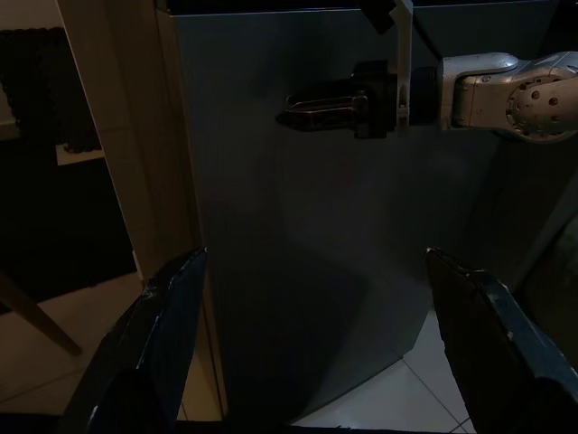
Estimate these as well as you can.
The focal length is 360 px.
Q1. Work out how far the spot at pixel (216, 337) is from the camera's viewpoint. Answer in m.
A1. approximately 0.531 m

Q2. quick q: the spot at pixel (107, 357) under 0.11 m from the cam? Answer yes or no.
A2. yes

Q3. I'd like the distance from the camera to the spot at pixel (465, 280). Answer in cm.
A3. approximately 8.5 cm

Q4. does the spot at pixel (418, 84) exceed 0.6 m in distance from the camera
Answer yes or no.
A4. no

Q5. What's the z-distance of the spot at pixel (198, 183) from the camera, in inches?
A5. approximately 14.5 in

